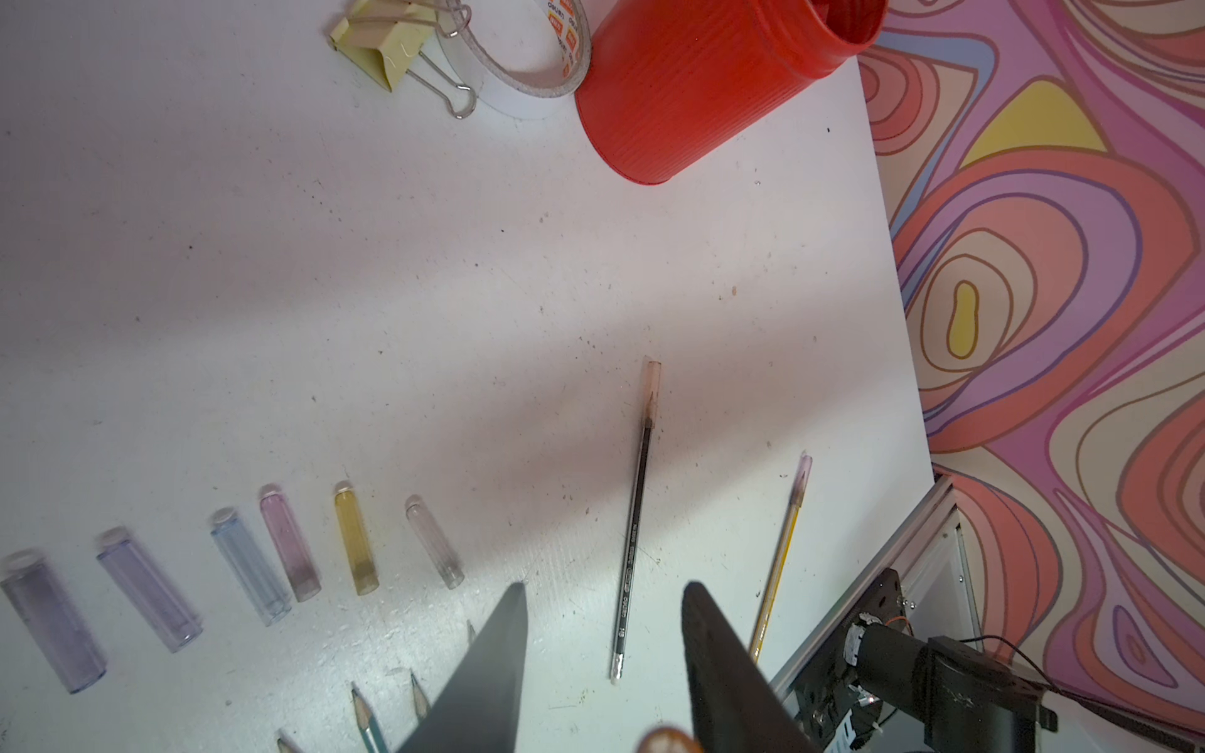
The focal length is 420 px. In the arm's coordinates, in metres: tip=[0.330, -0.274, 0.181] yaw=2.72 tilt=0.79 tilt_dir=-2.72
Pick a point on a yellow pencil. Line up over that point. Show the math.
Yellow pencil: at (805, 459)
Where the gripper would land: (437, 493)
Error right in the image ≈ 0.345 m
Error up in the image ≈ -0.003 m
Image right, in the arm's axes = (cos(yaw), sin(yaw)) = (cos(2.72), sin(2.72)) = (-0.912, 0.409)
Image up, in the arm's axes = (-sin(yaw), cos(yaw)) = (-0.409, -0.912)
Move = error right × image right + error up × image up = 0.345 × (-0.912, 0.409) + (-0.003) × (-0.409, -0.912) = (-0.313, 0.144) m
Target = tip + move = (0.330, -0.274) + (-0.313, 0.144) = (0.017, -0.130) m
Length of the move = √((-0.313)² + 0.144²) = 0.345 m
Lined up already (within 0.02 m)? 0.345 ≥ 0.02, so no
